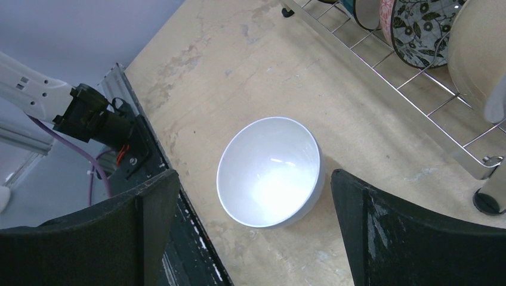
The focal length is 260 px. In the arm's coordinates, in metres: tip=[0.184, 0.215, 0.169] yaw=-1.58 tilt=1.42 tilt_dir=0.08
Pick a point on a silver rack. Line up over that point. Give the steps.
Silver rack: at (486, 168)
Where the gripper would land: (334, 224)
Gap right in the picture ≈ 0.122 m
Gap up in the picture ≈ 0.009 m
Picture right, in the arm's axes = (cos(yaw), sin(yaw)) = (cos(-1.58), sin(-1.58)) = (-0.009, -1.000)
Picture up, in the arm's axes = (-sin(yaw), cos(yaw)) = (1.000, -0.009)
Move = gap right · picture right + gap up · picture up = 0.122 · (-0.009, -1.000) + 0.009 · (1.000, -0.009) = (0.008, -0.122) m
Goal = tip + move = (0.184, 0.215) + (0.008, -0.122) = (0.192, 0.093) m
Length of the move = √(0.008² + (-0.122)²) = 0.122 m
Already lined up (within 0.02 m)? 0.122 ≥ 0.02, so no
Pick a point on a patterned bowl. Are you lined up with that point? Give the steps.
Patterned bowl: at (422, 18)
Where the gripper would land: (334, 224)
Gap right in the picture ≈ 0.129 m
Gap up in the picture ≈ 0.171 m
Picture right, in the arm's axes = (cos(yaw), sin(yaw)) = (cos(-1.58), sin(-1.58)) = (-0.009, -1.000)
Picture up, in the arm's axes = (-sin(yaw), cos(yaw)) = (1.000, -0.009)
Move = gap right · picture right + gap up · picture up = 0.129 · (-0.009, -1.000) + 0.171 · (1.000, -0.009) = (0.170, -0.131) m
Goal = tip + move = (0.184, 0.215) + (0.170, -0.131) = (0.354, 0.084) m
Length of the move = √(0.170² + (-0.131)²) = 0.215 m
Lined up (within 0.02 m)? 0.215 ≥ 0.02, so no
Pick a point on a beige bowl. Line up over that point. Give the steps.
Beige bowl: at (477, 47)
Where the gripper would land: (334, 224)
Gap right in the picture ≈ 0.132 m
Gap up in the picture ≈ 0.070 m
Picture right, in the arm's axes = (cos(yaw), sin(yaw)) = (cos(-1.58), sin(-1.58)) = (-0.009, -1.000)
Picture up, in the arm's axes = (-sin(yaw), cos(yaw)) = (1.000, -0.009)
Move = gap right · picture right + gap up · picture up = 0.132 · (-0.009, -1.000) + 0.070 · (1.000, -0.009) = (0.069, -0.133) m
Goal = tip + move = (0.184, 0.215) + (0.069, -0.133) = (0.253, 0.082) m
Length of the move = √(0.069² + (-0.133)²) = 0.150 m
Already lined up (within 0.02 m)? 0.150 ≥ 0.02, so no
